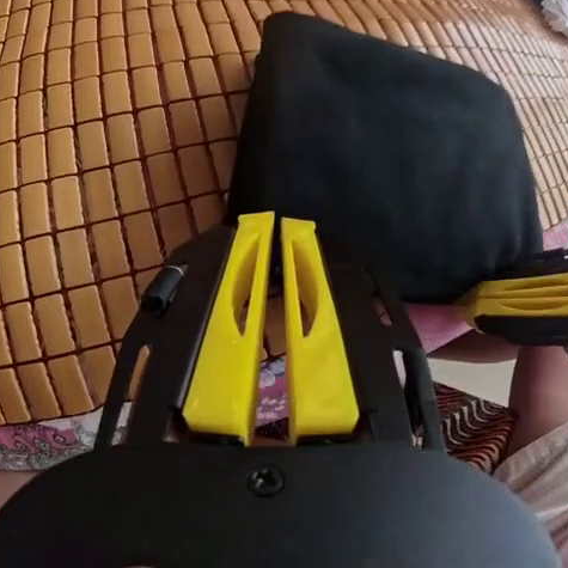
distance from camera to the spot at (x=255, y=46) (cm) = 26.0
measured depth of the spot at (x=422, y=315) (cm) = 28.1
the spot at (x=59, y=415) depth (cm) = 20.5
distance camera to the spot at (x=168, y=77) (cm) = 23.9
